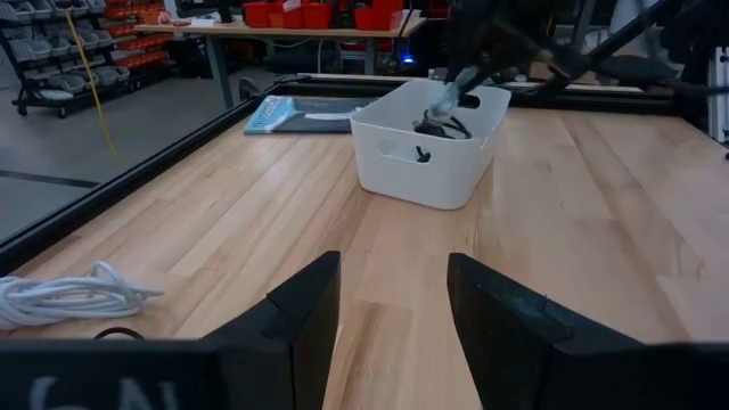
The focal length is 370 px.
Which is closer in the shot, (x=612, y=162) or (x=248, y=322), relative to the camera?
(x=248, y=322)

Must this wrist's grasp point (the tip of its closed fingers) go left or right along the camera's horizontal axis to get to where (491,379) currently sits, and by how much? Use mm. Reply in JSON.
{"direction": "right", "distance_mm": 17}

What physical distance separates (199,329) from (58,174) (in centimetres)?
300.8

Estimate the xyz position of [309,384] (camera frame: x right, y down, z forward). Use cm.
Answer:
(-1.1, 3.3, 6.9)

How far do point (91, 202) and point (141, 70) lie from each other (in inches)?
184.95

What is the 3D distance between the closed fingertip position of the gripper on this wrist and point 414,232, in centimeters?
24.8

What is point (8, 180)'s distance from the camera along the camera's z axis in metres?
2.382

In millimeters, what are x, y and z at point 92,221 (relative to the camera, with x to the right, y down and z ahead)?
(-283, 13, 376)

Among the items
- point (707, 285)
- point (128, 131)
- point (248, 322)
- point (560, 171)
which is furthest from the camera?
point (128, 131)

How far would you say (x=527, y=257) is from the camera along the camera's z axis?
1.059 feet

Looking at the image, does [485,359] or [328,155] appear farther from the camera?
[328,155]

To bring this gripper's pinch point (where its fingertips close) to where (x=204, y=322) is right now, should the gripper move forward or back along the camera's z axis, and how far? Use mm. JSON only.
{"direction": "forward", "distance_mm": 156}

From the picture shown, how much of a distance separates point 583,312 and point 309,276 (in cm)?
26.1

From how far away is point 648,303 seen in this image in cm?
27.8

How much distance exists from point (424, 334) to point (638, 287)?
182 mm

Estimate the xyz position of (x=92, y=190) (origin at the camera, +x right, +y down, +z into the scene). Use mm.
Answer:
(-300, -20, 398)

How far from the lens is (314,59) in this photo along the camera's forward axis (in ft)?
10.477

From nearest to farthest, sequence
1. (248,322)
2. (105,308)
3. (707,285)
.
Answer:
1. (248,322)
2. (105,308)
3. (707,285)

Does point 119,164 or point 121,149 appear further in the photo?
point 121,149

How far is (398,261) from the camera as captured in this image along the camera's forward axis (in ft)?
1.053

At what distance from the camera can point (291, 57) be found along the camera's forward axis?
3282mm

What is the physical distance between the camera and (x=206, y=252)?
0.333 meters

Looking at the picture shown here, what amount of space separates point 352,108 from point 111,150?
2.908 meters

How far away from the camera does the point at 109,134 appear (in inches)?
121.38

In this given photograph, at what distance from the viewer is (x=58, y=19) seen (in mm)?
3484

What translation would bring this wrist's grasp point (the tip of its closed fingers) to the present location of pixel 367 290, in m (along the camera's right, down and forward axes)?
(-0.010, 0.046, 0.181)

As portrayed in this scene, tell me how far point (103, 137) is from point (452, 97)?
3.520 m
